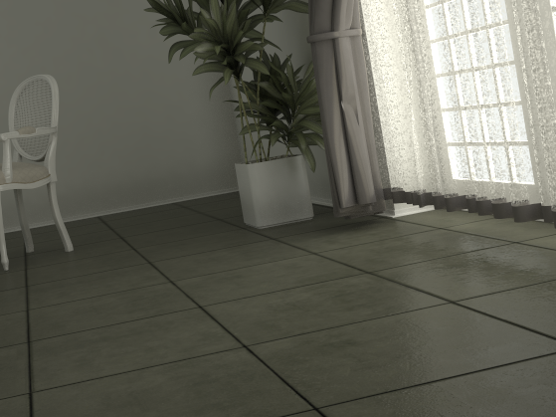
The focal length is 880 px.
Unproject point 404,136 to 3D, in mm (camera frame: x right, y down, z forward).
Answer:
(564, -324, 4007)

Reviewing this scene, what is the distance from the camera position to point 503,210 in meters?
3.32

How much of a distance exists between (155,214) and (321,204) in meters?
1.52

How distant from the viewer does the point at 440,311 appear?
2534mm

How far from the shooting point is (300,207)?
4834mm

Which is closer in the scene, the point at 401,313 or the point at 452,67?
the point at 401,313

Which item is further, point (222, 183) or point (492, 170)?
point (222, 183)

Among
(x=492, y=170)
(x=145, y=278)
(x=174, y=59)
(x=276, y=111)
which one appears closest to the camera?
(x=492, y=170)

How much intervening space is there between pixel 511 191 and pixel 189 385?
1.54 m

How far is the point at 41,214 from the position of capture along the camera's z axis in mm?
6892

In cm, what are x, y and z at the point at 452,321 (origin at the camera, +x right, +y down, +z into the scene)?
(45, 29, 241)

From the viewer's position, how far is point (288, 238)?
4290mm

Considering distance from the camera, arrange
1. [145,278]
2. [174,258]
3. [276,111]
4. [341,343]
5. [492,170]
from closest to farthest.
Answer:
[341,343] < [492,170] < [145,278] < [174,258] < [276,111]

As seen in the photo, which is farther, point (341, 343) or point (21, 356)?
point (21, 356)

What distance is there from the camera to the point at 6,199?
22.3 feet

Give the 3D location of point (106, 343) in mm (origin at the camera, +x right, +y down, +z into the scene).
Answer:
(-524, 413, 2702)

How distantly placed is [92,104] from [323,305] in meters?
4.60

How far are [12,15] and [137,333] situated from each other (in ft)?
15.4

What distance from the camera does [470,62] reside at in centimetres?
329

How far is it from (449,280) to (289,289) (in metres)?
0.55

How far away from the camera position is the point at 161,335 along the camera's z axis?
2703mm

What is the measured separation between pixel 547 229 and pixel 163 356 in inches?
68.9

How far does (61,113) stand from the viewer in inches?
271
